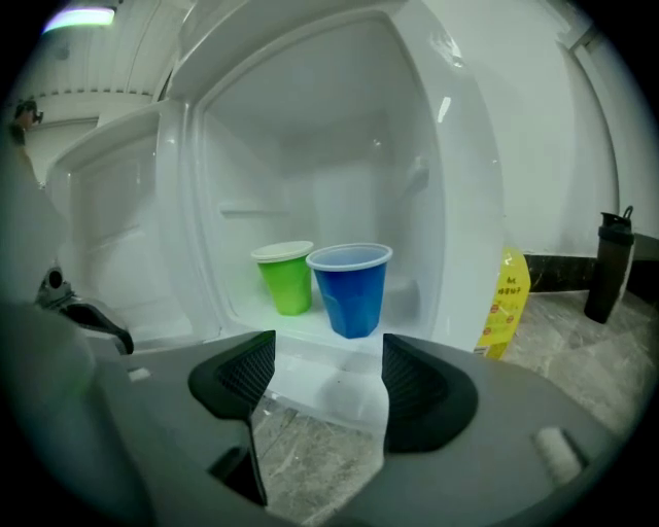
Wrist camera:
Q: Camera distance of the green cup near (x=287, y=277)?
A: 0.160 metres
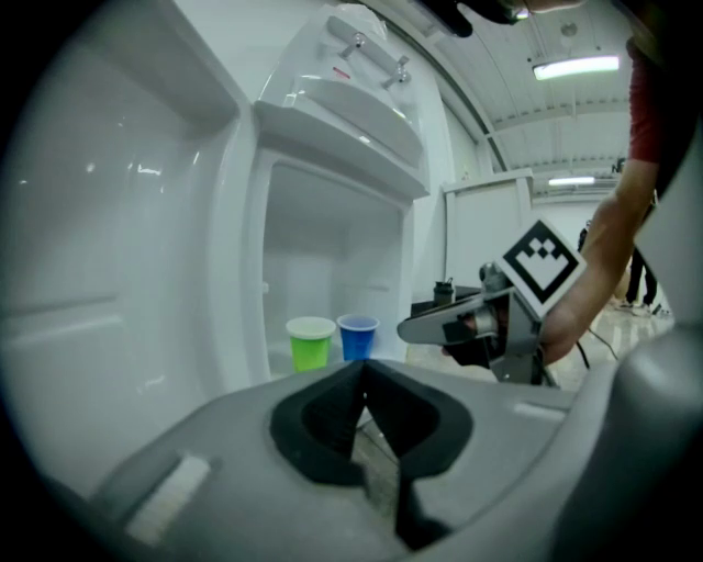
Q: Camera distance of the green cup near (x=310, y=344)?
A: 0.216 metres
